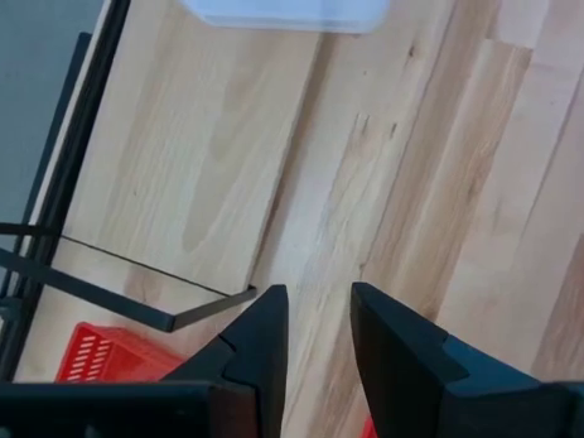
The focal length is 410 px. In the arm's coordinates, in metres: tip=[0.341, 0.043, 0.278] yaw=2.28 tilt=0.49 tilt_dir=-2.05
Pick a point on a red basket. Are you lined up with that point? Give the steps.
Red basket: at (112, 355)
Where the gripper would land: (350, 281)
Error right in the picture: about -0.246 m
Error up in the picture: about -0.078 m
Picture right, in the arm's axes = (cos(yaw), sin(yaw)) = (cos(2.28), sin(2.28)) = (-0.651, 0.759)
Picture up, in the arm's axes = (-sin(yaw), cos(yaw)) = (-0.759, -0.651)
Move = error right * picture right + error up * picture up = -0.246 * (-0.651, 0.759) + (-0.078) * (-0.759, -0.651) = (0.219, -0.136) m
Goal = tip + move = (0.341, 0.043) + (0.219, -0.136) = (0.560, -0.093) m
Distance to move = sqrt(0.219^2 + (-0.136)^2) = 0.258 m
Lined up (within 0.02 m)? 0.258 >= 0.02, so no
